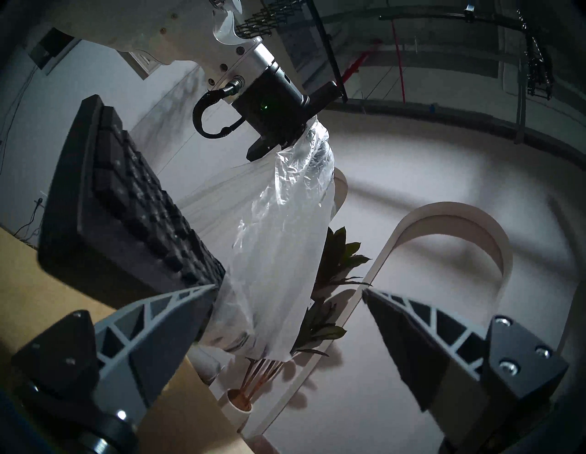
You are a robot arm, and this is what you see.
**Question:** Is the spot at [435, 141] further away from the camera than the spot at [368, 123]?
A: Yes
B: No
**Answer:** B

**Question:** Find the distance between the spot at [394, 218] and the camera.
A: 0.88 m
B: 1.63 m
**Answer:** B

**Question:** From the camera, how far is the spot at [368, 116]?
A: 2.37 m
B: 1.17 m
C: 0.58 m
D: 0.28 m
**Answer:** A

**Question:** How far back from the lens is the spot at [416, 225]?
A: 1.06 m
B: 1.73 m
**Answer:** B

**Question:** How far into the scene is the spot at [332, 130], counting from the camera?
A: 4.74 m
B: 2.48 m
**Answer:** B

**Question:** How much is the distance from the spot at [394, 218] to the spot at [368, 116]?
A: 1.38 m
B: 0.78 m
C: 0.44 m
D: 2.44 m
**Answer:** A

